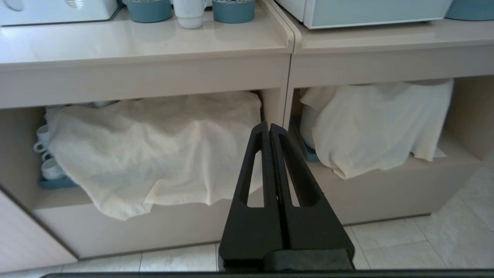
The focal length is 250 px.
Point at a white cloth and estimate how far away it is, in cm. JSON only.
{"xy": [379, 122], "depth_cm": 86.4}
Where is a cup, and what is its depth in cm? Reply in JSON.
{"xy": [193, 21], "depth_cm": 62.9}
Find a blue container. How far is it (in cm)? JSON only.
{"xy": [481, 12], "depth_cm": 68.8}
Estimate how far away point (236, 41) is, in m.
0.58
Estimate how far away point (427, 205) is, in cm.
116.0
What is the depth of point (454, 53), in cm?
62.1
